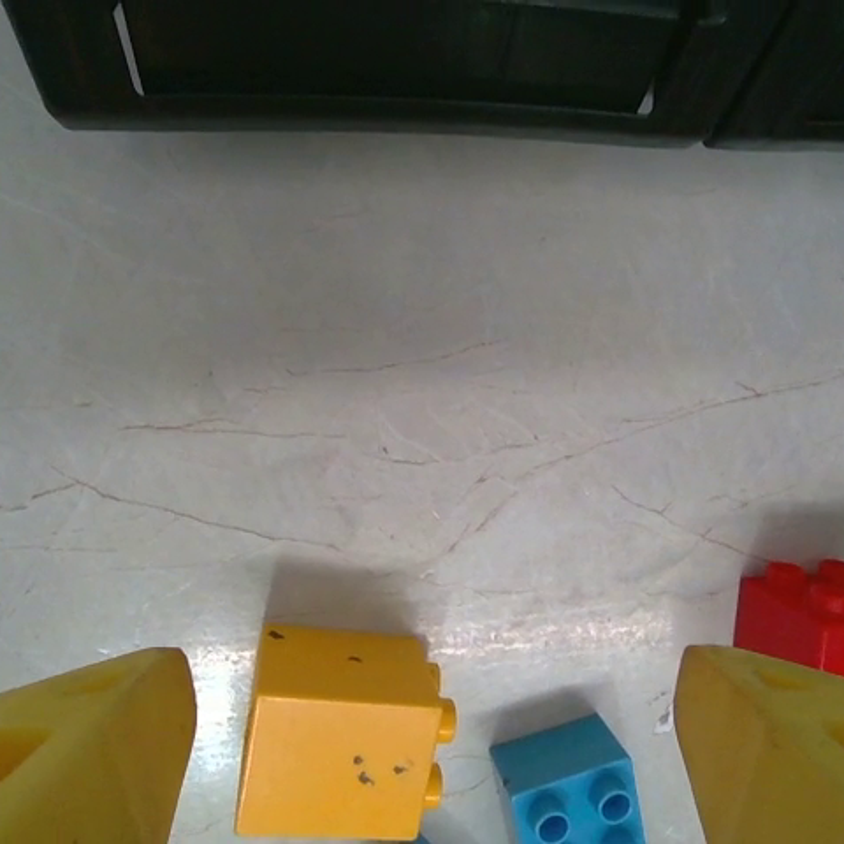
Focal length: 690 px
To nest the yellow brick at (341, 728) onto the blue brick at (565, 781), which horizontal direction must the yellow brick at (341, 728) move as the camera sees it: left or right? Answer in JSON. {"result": "right"}
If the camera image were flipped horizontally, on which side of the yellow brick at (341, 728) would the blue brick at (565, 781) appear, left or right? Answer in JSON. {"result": "left"}
